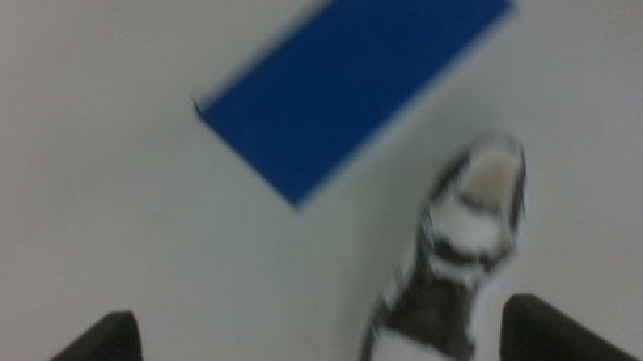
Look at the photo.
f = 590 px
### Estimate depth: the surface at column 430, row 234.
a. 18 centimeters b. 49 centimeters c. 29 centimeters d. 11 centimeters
c.

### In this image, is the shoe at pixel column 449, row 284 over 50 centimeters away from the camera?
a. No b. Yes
a.

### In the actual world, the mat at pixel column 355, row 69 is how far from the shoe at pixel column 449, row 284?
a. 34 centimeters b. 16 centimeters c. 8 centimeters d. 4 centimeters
b.

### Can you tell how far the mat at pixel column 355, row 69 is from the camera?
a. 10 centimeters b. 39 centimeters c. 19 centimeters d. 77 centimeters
b.

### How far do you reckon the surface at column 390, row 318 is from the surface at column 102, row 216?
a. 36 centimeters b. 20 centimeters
b.

